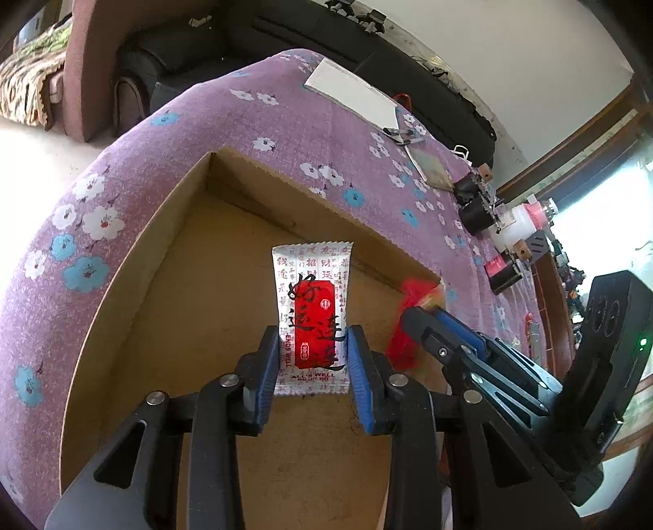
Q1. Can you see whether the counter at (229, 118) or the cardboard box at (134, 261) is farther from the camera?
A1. the counter

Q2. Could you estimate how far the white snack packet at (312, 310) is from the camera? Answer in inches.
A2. 4.4 inches

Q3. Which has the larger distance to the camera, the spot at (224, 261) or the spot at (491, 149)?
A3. the spot at (491, 149)

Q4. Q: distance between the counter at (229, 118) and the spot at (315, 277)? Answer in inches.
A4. 6.9 inches

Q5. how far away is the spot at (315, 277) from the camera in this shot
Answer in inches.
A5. 4.6 inches

